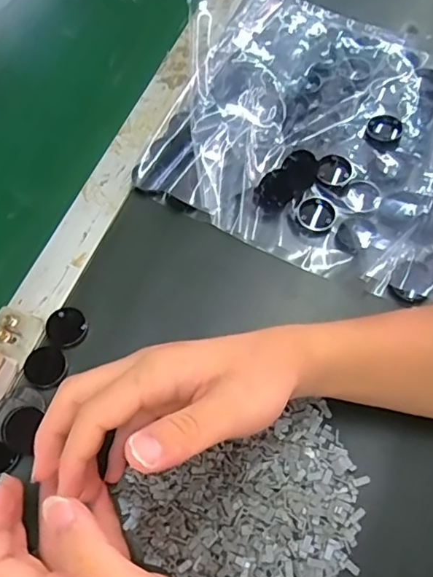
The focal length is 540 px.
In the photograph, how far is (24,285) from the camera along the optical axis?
412mm

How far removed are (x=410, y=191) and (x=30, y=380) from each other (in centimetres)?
32.4

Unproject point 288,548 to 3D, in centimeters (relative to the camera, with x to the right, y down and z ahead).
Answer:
(4.3, 15.7, 32.5)

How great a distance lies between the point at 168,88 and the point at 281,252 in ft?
0.663

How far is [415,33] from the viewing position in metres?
0.511

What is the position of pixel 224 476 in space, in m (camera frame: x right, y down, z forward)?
(0.005, 0.120, 0.341)

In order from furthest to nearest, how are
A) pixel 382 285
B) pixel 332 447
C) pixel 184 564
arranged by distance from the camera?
pixel 382 285 → pixel 332 447 → pixel 184 564

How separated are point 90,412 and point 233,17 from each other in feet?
1.368

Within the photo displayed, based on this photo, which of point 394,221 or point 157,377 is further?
point 394,221

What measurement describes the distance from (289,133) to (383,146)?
0.257 feet

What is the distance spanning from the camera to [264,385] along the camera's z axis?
28.5 centimetres

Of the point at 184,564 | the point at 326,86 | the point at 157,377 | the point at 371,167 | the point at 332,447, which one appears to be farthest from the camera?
the point at 326,86

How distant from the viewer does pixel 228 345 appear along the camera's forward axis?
293 millimetres

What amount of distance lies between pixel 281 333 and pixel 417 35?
1.182 feet

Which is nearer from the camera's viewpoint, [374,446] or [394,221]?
[374,446]

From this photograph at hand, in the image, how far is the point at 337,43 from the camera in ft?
1.671

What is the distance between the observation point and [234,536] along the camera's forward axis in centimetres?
32.6

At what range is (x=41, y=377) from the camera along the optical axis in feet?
1.237

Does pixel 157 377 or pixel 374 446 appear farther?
pixel 374 446

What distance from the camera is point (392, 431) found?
1.175ft

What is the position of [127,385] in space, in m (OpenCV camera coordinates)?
(-0.047, 0.051, 0.279)

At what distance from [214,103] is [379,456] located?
31.2 cm

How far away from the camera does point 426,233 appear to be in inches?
16.31
